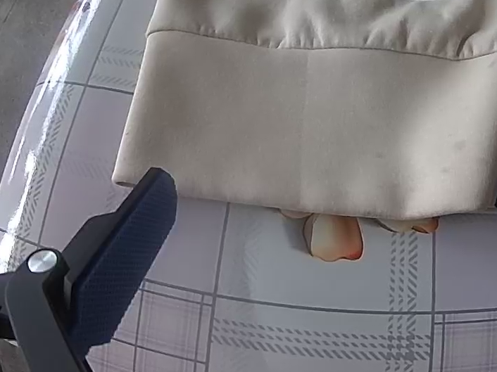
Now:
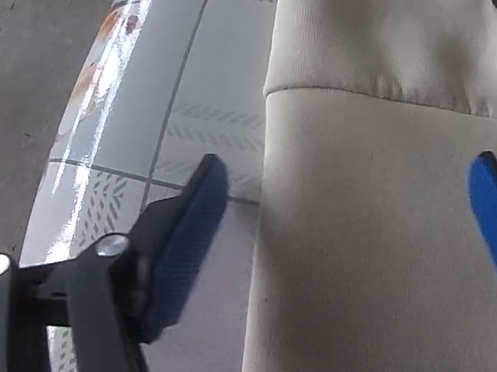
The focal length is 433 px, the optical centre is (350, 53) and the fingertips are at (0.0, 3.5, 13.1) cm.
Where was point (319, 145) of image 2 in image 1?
[164, 59]
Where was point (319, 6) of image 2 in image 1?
out of view
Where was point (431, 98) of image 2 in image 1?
[231, 36]
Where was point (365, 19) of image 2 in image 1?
out of view
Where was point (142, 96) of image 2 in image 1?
[86, 45]
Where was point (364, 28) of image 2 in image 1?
[202, 1]
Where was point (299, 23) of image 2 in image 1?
out of view
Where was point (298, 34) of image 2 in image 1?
[164, 4]
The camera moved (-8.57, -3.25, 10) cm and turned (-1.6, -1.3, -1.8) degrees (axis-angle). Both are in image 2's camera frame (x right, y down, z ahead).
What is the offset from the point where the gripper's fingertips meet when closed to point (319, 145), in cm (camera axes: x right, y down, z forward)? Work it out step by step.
In image 1: (164, 59)
Lens distortion: too large to triangulate
Depth ≈ 12.0 cm
Right of the camera = (x − centre x) × depth / focal length = (319 − 350) × 12.0 / 433 = -0.9 cm
Down from the camera = (y − centre y) × depth / focal length = (145 − 53) × 12.0 / 433 = 2.5 cm
Offset = (right, down, depth) − fingertips = (-0.9, 2.5, 12.0) − (0.0, 3.5, 13.1) = (-0.9, -1.0, -1.1) cm
Between the fingers? maybe
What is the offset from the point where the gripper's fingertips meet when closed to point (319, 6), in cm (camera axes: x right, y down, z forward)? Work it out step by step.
In image 1: out of view, so can't triangulate
Depth ≈ 14.1 cm
Right of the camera = (x − centre x) × depth / focal length = (319 − 350) × 14.1 / 433 = -1.0 cm
Down from the camera = (y − centre y) × depth / focal length = (6 − 53) × 14.1 / 433 = -1.5 cm
Offset = (right, down, depth) − fingertips = (-1.0, -1.5, 14.1) − (0.0, 3.5, 13.1) = (-1.0, -5.0, 1.0) cm
Between the fingers? no
